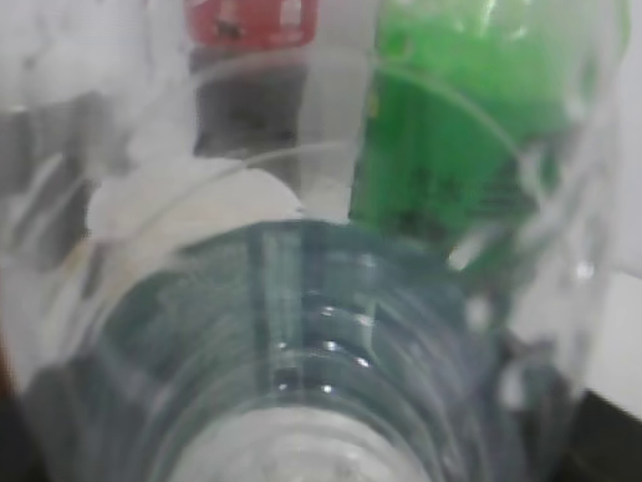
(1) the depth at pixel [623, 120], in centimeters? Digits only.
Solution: 29.2
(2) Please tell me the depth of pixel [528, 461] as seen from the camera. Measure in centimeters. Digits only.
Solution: 7.2
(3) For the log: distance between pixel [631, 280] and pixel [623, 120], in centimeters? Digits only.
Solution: 8.6
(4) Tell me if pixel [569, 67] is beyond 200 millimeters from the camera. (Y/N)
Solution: Y
